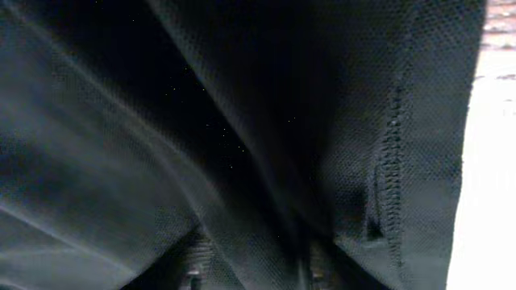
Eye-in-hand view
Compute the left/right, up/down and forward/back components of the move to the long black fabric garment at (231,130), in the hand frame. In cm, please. Approximately 0.7cm to the left, 4.3cm up and 0.1cm back.
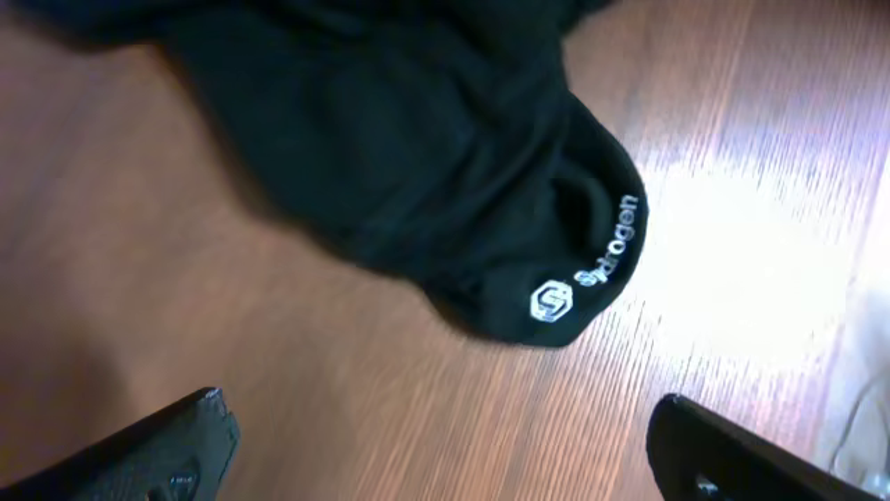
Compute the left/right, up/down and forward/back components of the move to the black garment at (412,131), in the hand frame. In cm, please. Approximately 1.4cm to the left, 3.4cm up and 14.1cm forward.
